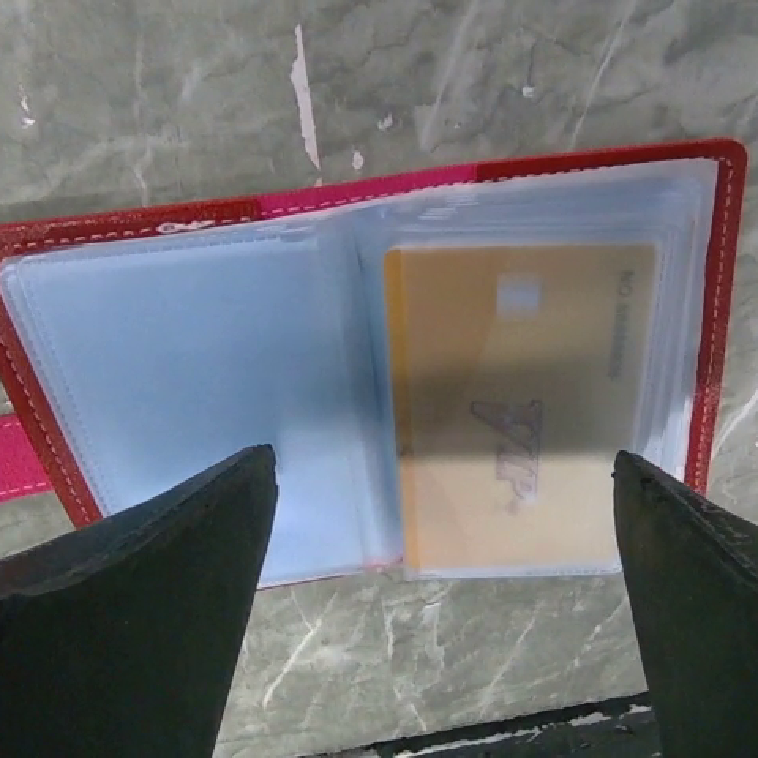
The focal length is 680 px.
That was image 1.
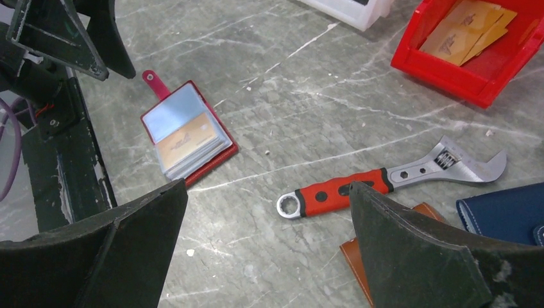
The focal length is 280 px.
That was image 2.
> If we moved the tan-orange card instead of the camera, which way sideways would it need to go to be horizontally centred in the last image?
right
